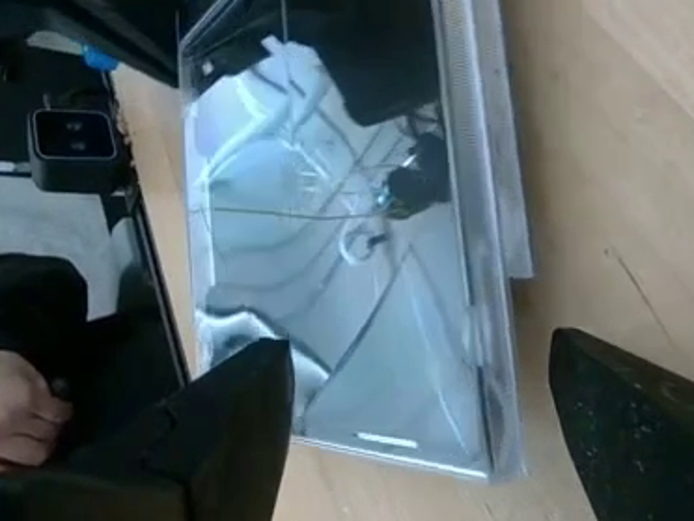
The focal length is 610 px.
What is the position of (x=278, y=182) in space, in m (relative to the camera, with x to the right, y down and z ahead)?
(-0.018, -0.021, 0.159)

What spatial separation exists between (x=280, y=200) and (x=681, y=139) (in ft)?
0.313

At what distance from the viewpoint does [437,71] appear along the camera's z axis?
0.113 m

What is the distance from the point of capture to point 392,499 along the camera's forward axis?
0.155m

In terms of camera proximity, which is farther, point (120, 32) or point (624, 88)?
point (120, 32)

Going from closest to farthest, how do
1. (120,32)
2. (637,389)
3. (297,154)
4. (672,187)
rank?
(637,389) < (672,187) < (297,154) < (120,32)

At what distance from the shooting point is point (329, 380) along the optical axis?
0.143m

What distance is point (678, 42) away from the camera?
0.100 meters

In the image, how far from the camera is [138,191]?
32.7 cm

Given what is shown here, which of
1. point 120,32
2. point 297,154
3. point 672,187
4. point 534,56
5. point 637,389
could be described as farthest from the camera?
point 120,32

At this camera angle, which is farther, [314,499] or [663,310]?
[314,499]

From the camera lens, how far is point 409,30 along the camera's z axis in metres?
0.119

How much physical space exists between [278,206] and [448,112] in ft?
0.205

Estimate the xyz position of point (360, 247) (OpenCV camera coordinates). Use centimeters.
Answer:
(0.3, -0.3, 13.4)

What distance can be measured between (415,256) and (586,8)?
0.058 meters

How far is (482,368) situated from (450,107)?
48 mm

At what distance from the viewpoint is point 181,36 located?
21.0 cm

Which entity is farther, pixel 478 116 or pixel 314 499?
pixel 314 499

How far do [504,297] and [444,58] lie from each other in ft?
0.147

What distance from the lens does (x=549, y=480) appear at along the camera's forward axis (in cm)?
11.8

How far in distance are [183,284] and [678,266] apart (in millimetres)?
212

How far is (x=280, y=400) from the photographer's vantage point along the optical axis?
92 millimetres

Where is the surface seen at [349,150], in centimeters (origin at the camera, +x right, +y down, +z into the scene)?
(0.1, -2.5, 13.6)
